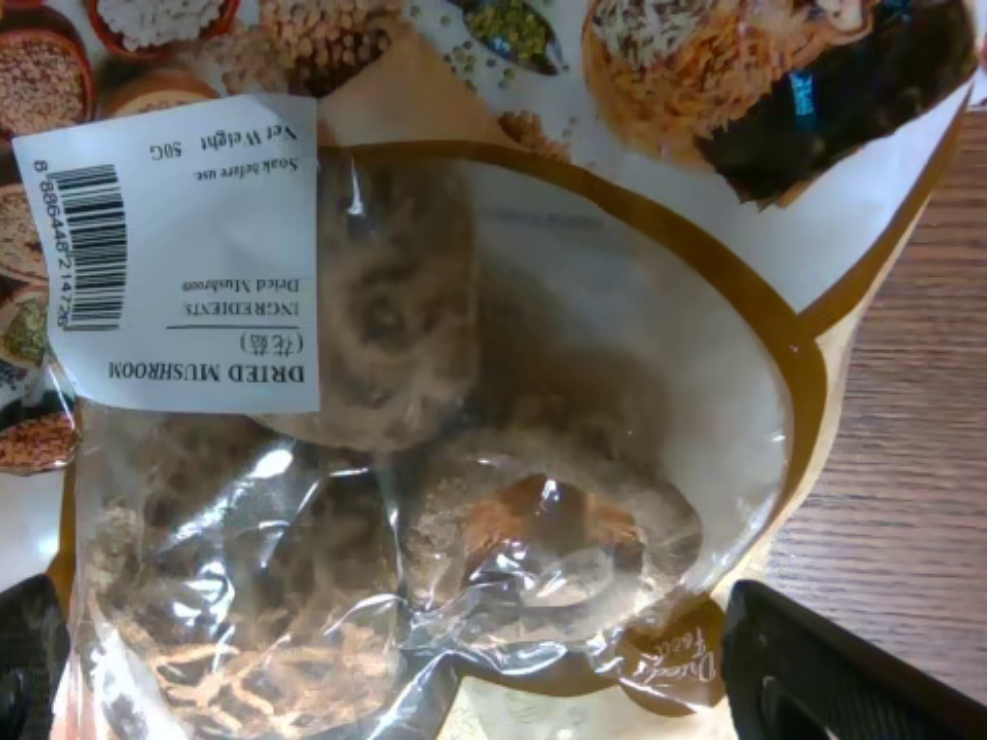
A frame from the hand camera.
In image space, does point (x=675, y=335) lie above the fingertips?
yes
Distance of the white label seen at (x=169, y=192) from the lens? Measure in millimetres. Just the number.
90
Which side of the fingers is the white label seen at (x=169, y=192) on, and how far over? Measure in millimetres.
30 to the left
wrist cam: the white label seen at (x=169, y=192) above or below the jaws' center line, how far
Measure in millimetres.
55 up
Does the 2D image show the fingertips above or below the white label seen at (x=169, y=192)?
below
